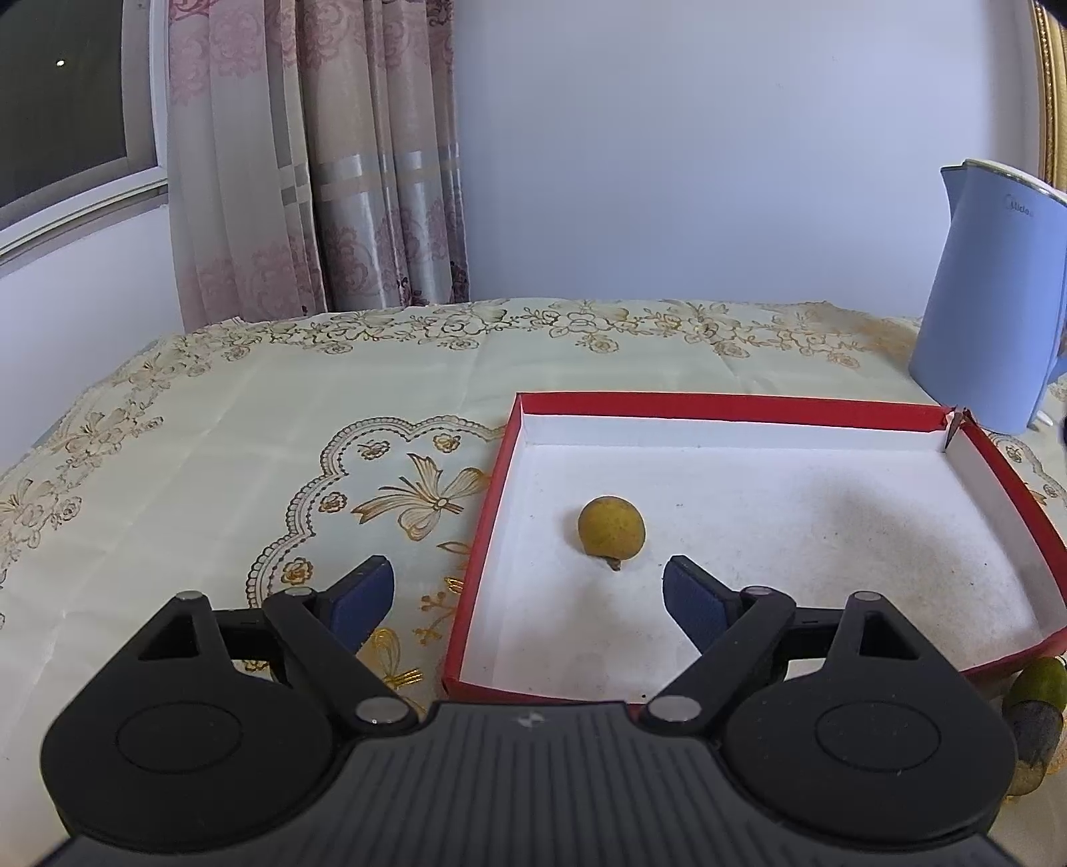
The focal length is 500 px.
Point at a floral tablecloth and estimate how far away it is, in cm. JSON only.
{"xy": [267, 434], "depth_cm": 33.3}
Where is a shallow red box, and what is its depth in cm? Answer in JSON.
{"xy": [734, 404], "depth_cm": 28.4}
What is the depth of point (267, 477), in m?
0.293
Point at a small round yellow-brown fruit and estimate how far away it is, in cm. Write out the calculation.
Location: (612, 527)
Edges: (580, 512), (642, 548)
Size in the image = sqrt((642 - 580)^2 + (548 - 512)^2) = 72 px
Actual size ≈ 3.3 cm
Distance = focal length * actual size / size in the image = 500 * 3.3 / 72 = 22.9 cm
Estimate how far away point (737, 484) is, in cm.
26.6
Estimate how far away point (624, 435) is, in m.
0.297
